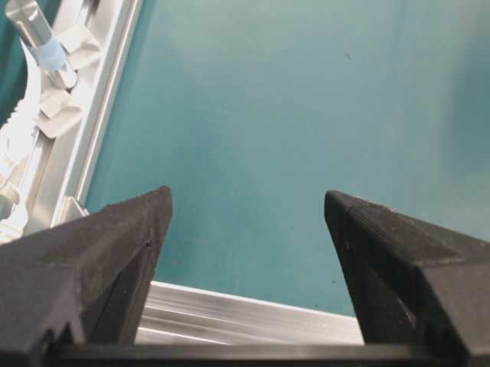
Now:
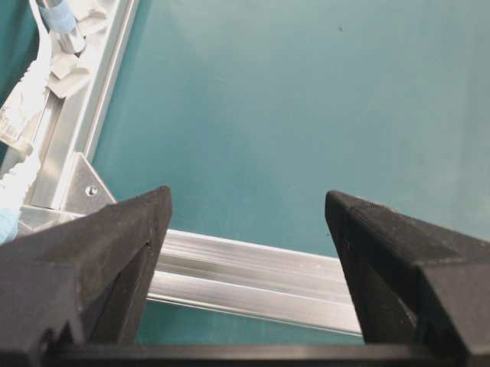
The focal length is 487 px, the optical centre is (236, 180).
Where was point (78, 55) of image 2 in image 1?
[69, 90]
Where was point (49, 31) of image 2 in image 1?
[38, 65]
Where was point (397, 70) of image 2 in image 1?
[408, 102]
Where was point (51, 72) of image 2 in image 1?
[40, 110]
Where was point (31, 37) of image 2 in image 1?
[19, 68]
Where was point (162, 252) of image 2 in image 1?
[158, 309]
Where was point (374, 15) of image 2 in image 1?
[383, 41]
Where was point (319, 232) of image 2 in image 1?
[324, 278]
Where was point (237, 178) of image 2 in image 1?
[238, 219]
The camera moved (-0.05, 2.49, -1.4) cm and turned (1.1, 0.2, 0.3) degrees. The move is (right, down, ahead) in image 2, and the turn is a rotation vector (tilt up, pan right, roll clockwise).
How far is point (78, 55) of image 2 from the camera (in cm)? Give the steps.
Same point in image 1: (69, 90)
Lens distortion: small
With the camera's turn undone = (69, 90) rotated by (-1.1, -0.2, -0.3) degrees = (67, 100)
Shift in y = 100 - 55 = 45 px
Pixels from centre = 100 - 180 = -80 px
Depth = (focal length * move down - pixels from centre * move ahead) / shift = (487 * 2.49 - (-80) * (-1.4)) / 45 = (1212.63 - 112) / 45 = 1100.63 / 45 = 24.5 cm
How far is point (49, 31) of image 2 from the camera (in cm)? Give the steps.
Same point in image 1: (38, 65)
Lens distortion: small
With the camera's turn undone = (38, 65) rotated by (-1.1, -0.2, -0.3) degrees = (36, 76)
Shift in y = 76 - 31 = 45 px
Pixels from centre = 76 - 180 = -104 px
Depth = (focal length * move down - pixels from centre * move ahead) / shift = (487 * 2.49 - (-104) * (-1.4)) / 45 = (1212.63 - 145.6) / 45 = 1067.03 / 45 = 23.7 cm
